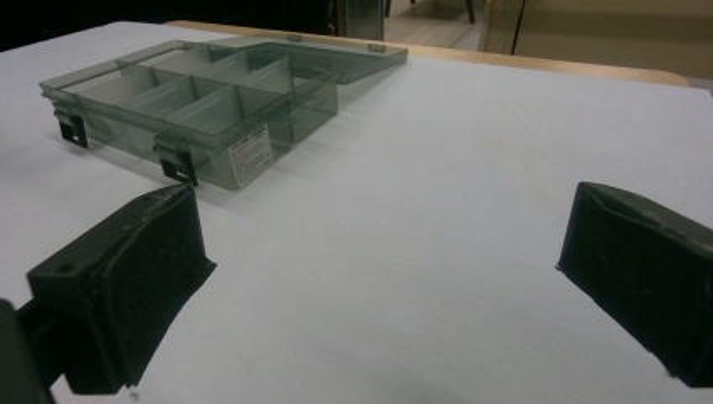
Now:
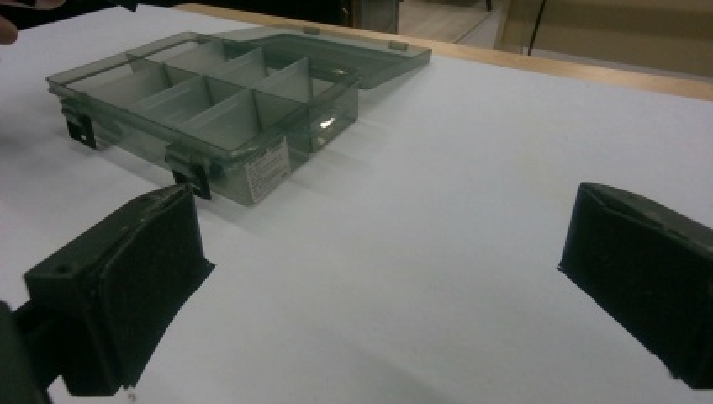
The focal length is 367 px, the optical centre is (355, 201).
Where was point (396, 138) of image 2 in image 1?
[373, 128]
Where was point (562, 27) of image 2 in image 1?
[541, 34]
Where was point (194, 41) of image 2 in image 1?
[181, 49]
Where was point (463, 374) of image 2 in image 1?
[433, 322]
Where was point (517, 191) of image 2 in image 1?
[486, 167]
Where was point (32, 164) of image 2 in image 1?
[27, 164]
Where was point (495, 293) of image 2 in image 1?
[464, 254]
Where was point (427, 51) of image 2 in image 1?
[403, 51]
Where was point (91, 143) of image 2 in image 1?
[83, 143]
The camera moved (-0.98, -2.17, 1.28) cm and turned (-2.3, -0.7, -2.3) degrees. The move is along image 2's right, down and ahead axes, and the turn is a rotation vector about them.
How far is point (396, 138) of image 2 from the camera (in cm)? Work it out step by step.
Match in image 1: (373, 128)
Lens distortion: small
Without the rotation = (373, 128) rotated by (2.3, 0.7, 2.3) degrees = (381, 113)
Parallax in y = 113 - 138 = -25 px
Pixels from centre = 113 - 201 = -88 px
Depth = (focal length · move down - pixels from centre · move ahead) / parallax = (367 · (-2.17) - (-88) · 1.28) / (-25) = (-796.39 - (-112.64)) / (-25) = -683.75 / (-25) = 27.4 cm
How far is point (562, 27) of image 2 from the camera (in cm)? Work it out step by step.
Match in image 1: (541, 34)
Lens distortion: small
Without the rotation = (541, 34) rotated by (2.3, 0.7, 2.3) degrees = (557, 23)
Parallax in x = 557 - 562 = -5 px, too small to triangulate
Depth ≈ 130.0 cm
